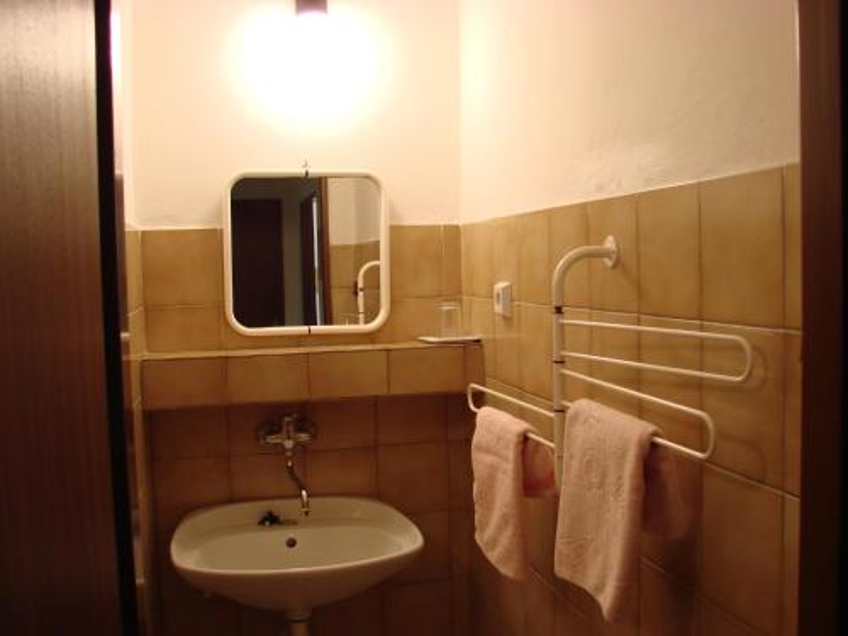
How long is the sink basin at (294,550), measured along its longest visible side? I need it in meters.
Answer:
0.601m
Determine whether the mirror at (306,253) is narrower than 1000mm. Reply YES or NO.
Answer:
YES
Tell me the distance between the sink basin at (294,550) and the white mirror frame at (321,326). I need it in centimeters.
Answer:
55.2cm
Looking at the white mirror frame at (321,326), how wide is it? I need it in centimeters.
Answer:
44.9cm
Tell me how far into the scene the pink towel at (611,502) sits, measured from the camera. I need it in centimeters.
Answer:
207.8cm
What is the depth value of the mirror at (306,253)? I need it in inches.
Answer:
117.0in
